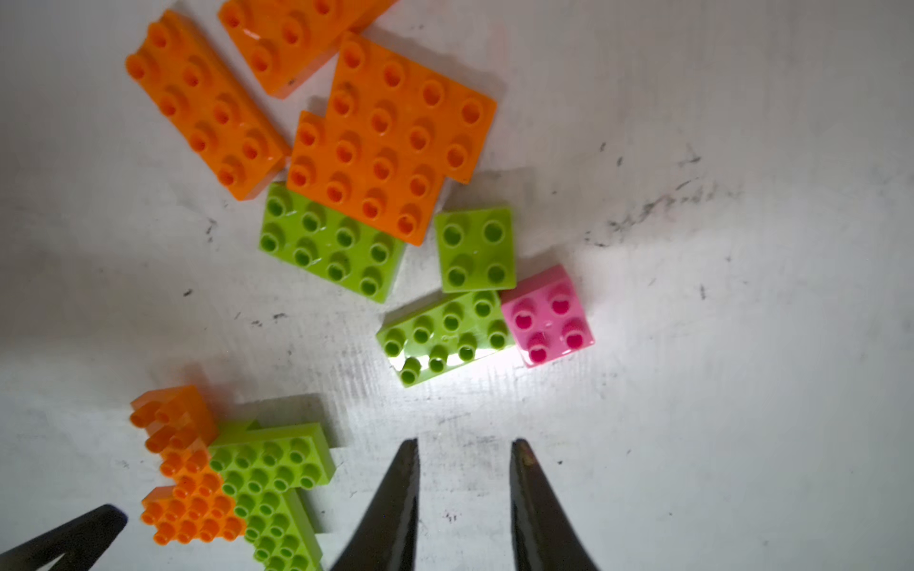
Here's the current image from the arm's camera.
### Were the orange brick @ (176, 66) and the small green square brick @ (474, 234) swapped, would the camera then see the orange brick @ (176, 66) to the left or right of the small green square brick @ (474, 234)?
right

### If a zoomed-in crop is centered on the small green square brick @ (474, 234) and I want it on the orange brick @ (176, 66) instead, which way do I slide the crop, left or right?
left

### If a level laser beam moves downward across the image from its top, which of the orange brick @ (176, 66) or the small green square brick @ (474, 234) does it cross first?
the orange brick

